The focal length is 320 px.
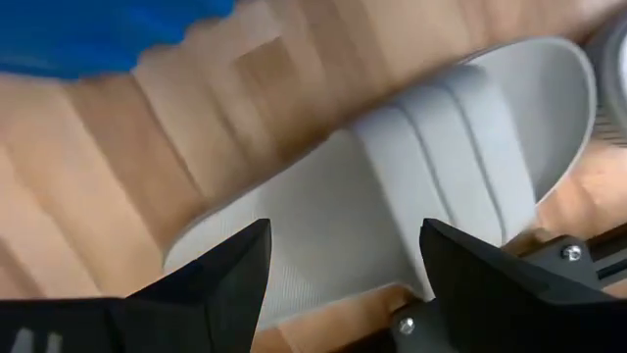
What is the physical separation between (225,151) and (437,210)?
0.404ft

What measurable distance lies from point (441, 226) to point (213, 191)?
0.463 feet

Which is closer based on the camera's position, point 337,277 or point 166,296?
point 166,296

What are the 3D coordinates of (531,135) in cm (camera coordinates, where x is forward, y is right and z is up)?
(18.0, 12.1, 2.3)

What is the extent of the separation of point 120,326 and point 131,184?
18.2cm

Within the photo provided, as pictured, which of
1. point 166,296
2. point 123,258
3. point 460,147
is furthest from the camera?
point 123,258

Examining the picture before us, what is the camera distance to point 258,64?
0.18 m

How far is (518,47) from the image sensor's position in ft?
0.55

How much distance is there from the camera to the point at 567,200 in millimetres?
198

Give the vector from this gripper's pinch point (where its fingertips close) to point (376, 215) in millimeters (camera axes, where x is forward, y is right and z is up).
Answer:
(82, 24, -5)

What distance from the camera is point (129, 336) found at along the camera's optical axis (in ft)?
0.12

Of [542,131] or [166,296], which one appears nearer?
[166,296]

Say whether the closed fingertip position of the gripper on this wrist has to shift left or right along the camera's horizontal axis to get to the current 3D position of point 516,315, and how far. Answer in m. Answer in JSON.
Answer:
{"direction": "right", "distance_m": 0.028}

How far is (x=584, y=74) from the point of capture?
6.38 inches

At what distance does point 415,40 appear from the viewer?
0.589ft

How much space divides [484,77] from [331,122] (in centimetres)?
8.2

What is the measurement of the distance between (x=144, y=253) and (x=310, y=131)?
0.13 metres

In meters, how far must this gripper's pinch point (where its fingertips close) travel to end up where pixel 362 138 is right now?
0.06

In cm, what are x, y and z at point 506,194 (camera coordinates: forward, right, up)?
(15.5, 9.3, -0.9)

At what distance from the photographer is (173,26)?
6.60 inches

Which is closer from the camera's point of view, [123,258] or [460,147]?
[460,147]

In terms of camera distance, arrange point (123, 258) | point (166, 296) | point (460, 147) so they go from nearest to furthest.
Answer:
point (166, 296), point (460, 147), point (123, 258)

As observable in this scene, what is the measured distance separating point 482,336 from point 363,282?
0.416 ft

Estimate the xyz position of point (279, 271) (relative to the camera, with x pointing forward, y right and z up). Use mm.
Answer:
(194, -24, -58)

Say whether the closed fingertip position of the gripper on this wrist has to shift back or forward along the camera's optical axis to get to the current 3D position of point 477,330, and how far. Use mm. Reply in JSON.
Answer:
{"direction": "back", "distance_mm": 34}

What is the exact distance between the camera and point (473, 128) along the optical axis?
149 mm

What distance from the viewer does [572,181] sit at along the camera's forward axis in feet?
0.64
